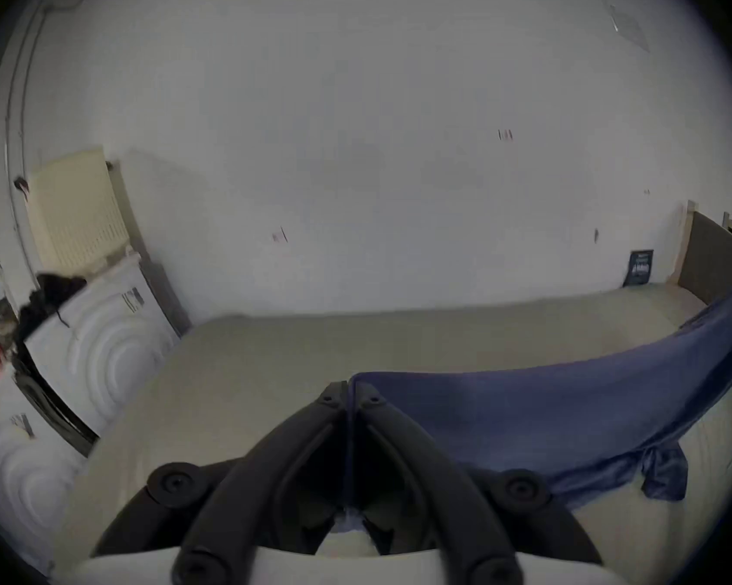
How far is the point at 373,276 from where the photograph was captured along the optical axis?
0.707 metres

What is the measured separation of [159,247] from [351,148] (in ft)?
2.847

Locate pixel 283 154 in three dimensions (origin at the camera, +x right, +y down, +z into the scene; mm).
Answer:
(-212, -360, 553)

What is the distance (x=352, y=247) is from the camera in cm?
66.9

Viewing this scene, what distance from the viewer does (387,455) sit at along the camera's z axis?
0.224 feet

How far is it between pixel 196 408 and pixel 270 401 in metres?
0.205

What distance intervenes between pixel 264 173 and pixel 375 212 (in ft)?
1.065

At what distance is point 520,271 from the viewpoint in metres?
0.631

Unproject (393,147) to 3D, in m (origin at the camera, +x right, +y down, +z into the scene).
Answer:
(0.069, -0.343, 0.518)

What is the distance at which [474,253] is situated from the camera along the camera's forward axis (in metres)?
0.626

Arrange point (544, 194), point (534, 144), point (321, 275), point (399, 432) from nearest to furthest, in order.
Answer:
1. point (399, 432)
2. point (534, 144)
3. point (544, 194)
4. point (321, 275)

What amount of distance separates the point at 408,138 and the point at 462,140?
0.424 ft

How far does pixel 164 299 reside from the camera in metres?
0.872

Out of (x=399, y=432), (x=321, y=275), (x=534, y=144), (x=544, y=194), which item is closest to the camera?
(x=399, y=432)

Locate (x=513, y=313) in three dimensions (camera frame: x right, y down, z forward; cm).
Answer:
(40.5, 6.0, 60.2)

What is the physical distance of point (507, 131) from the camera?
0.448m

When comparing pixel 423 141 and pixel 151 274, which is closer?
pixel 423 141

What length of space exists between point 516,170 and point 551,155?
121 millimetres

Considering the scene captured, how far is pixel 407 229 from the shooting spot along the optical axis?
622 mm

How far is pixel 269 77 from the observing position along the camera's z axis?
17.25 inches

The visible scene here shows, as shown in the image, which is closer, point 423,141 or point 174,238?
point 423,141

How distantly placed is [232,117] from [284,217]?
343 millimetres

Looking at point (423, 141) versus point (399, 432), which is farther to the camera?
point (423, 141)
